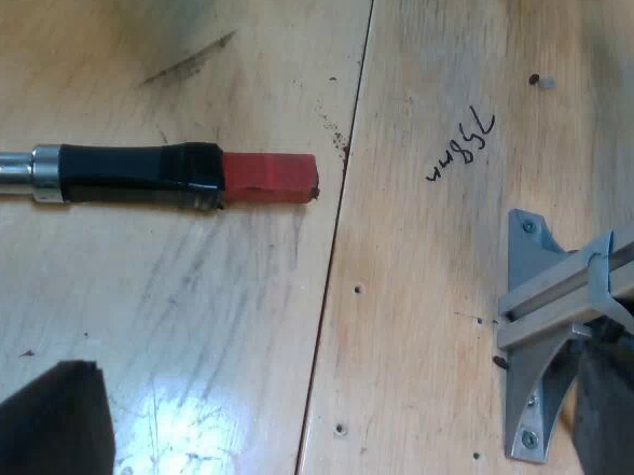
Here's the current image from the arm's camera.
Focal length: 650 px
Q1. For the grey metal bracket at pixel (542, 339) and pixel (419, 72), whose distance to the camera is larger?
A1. Pixel (419, 72) is more distant.

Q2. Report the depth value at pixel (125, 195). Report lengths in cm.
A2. 30.9 cm, roughly.

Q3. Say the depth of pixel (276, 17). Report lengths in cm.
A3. Roughly 39.2 cm from the viewpoint.

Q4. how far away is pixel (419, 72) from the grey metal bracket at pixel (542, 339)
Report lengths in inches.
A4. Close to 7.2 in.

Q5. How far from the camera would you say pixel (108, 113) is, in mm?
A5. Close to 336 mm.

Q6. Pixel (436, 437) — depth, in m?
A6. Roughly 0.315 m.

